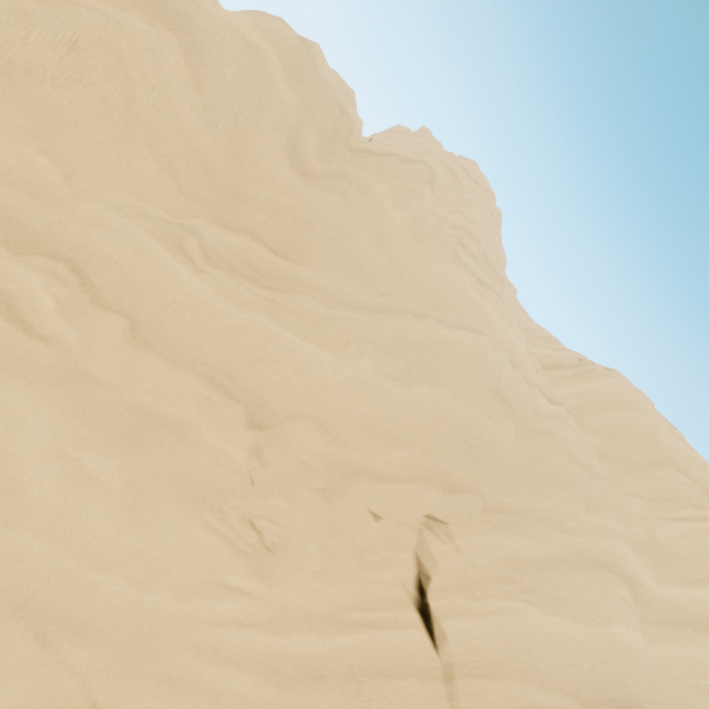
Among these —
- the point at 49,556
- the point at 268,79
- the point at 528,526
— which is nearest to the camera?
the point at 49,556

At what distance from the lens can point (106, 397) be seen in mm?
5820

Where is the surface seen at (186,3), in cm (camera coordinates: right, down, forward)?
(-306, -639, 646)

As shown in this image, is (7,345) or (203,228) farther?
(203,228)

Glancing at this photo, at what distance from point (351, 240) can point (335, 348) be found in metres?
2.96

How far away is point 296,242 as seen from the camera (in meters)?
8.16

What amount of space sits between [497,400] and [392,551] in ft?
14.2

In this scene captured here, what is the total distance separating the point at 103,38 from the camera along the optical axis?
601 cm

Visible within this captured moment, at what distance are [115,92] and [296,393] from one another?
6.38 metres

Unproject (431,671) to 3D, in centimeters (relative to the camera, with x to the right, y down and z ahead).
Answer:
(155, 639, 714)

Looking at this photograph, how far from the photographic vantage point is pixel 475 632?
23.2 ft

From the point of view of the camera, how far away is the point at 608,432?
10469 mm

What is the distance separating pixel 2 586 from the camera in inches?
193

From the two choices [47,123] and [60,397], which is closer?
[60,397]

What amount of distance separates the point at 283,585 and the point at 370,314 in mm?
6190

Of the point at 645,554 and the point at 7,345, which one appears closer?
the point at 7,345

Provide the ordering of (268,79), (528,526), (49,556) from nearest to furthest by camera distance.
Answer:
1. (49,556)
2. (268,79)
3. (528,526)

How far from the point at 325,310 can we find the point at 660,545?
10047mm

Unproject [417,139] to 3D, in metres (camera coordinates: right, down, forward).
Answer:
(3.41, -11.75, 19.33)

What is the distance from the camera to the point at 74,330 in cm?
564

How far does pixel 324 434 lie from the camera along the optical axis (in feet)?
23.3

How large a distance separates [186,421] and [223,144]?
5706 mm

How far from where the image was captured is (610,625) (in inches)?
289
